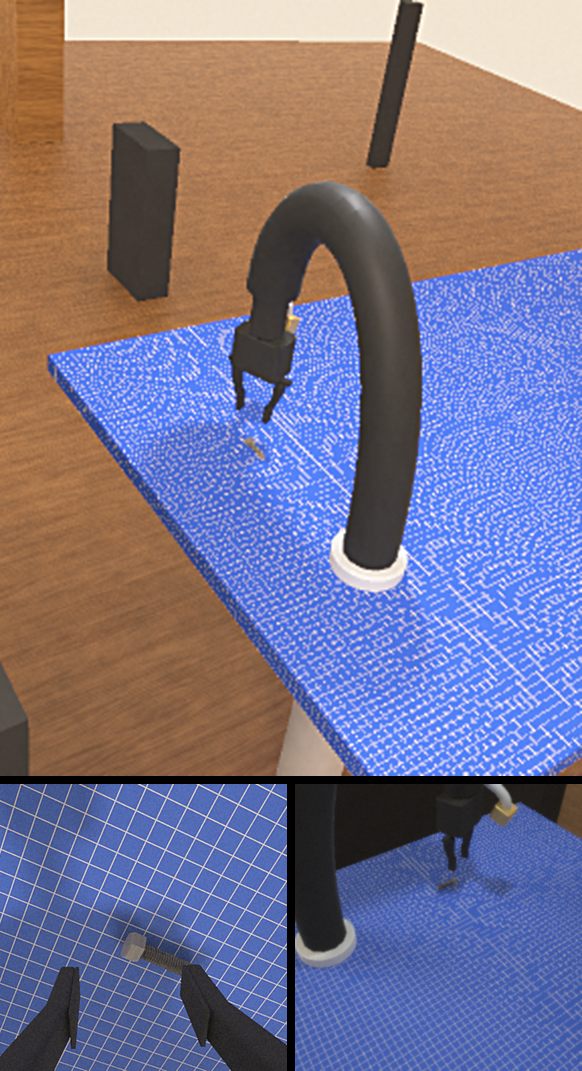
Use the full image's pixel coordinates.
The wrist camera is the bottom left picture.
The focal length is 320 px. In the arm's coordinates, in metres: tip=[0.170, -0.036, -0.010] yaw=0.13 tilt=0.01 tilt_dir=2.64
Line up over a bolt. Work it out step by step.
Bolt: at (151, 954)
Spot straight below the gripper: (122, 930)
Offset right in the image: about 0.013 m
Offset up in the image: about -0.009 m
Image right, in the arm's axes = (cos(yaw), sin(yaw)) = (cos(0.13), sin(0.13)) = (0.992, 0.130)
Image up, in the arm's axes = (-sin(yaw), cos(yaw)) = (-0.130, 0.992)
Move = offset right * image right + offset up * image up = 0.013 * (0.992, 0.130) + (-0.009) * (-0.130, 0.992) = (0.014, -0.007) m
New position = tip + move = (0.170, -0.036) + (0.014, -0.007) = (0.184, -0.043) m
Distance to move = sqrt(0.014^2 + (-0.007)^2) = 0.016 m
Already lined up (within 0.02 m)? 0.016 < 0.02, so yes
